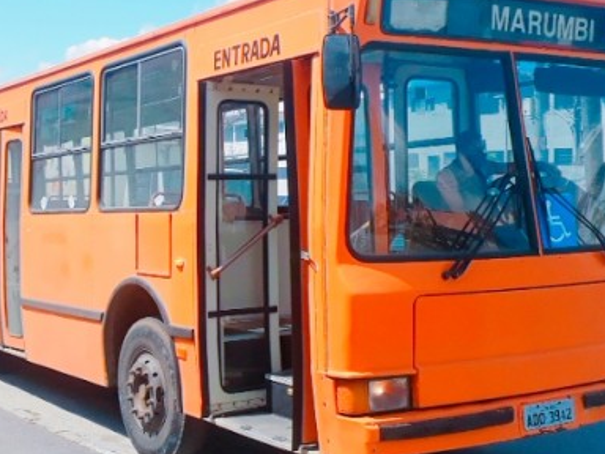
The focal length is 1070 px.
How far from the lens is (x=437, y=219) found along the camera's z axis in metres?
5.68

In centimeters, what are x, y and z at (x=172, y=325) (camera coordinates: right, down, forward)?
(-85, 64, 696)

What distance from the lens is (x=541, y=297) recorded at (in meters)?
5.83

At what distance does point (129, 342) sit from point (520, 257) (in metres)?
3.08

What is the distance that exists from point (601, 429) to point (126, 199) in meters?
4.10

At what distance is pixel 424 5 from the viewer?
5.69 metres

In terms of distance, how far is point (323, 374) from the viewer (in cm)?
546

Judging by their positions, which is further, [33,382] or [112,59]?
[33,382]

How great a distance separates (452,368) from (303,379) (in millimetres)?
816

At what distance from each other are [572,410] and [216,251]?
7.71 ft

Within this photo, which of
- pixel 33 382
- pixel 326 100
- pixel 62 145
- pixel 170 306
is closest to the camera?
pixel 326 100

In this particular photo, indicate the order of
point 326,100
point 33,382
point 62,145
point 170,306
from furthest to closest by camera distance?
point 33,382 → point 62,145 → point 170,306 → point 326,100

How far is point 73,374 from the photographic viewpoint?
866cm

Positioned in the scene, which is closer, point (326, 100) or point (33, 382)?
point (326, 100)

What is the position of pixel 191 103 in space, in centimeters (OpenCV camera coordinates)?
(-72, -80, 690)

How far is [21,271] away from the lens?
9756mm

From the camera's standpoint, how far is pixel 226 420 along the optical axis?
6.62m

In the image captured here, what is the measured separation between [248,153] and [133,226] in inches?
44.2

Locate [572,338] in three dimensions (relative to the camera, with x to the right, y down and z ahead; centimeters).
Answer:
(151, 62, 598)

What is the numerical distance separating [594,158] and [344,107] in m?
1.89

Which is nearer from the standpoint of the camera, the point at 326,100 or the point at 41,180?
the point at 326,100

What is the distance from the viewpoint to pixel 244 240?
7009 millimetres

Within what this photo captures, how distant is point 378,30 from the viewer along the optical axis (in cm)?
554
